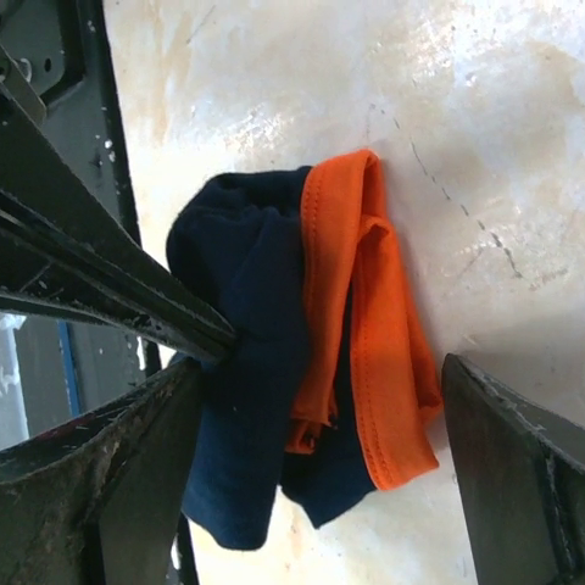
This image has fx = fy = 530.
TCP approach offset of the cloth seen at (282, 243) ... 0.021 m
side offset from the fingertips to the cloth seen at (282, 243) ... left 0.011 m
